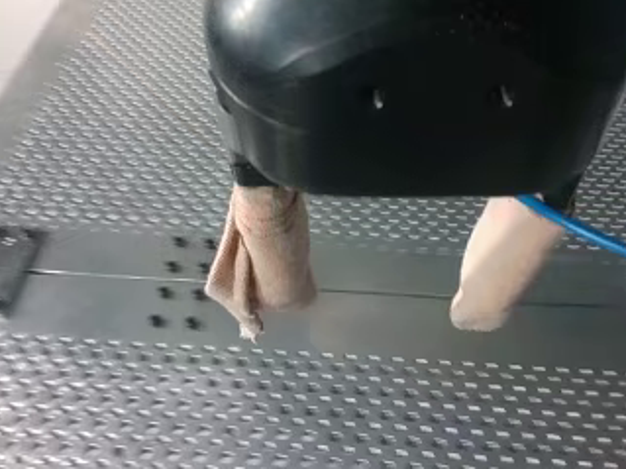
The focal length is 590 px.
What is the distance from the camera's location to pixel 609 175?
667 millimetres

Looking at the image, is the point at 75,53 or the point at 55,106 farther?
the point at 75,53

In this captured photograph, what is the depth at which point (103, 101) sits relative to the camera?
75.2 centimetres

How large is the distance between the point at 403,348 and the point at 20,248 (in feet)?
1.229

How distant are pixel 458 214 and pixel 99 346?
37.2 cm

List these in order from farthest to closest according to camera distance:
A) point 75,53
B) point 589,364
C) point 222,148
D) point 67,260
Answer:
point 75,53 > point 222,148 > point 67,260 > point 589,364

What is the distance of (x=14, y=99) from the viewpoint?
2.469 ft

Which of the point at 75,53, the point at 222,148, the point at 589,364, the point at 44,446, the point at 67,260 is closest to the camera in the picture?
the point at 44,446

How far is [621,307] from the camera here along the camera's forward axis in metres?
0.547

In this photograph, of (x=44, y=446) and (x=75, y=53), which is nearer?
(x=44, y=446)

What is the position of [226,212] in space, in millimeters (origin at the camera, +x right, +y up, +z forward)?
(-90, 22, 631)

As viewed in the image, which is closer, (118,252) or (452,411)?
(452,411)

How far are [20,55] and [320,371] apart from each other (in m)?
0.622

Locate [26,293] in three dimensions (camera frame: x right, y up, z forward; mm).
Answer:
(-259, -54, 563)

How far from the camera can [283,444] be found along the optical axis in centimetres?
46.3

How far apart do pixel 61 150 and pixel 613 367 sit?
61.1 cm

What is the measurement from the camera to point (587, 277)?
570 millimetres

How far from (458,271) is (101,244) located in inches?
13.82

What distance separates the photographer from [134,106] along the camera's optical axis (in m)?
0.747

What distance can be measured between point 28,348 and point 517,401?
1.362 ft

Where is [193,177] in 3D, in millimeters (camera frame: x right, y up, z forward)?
(-130, 62, 665)

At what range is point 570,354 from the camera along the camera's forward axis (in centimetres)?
51.4

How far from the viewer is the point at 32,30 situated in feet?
2.871
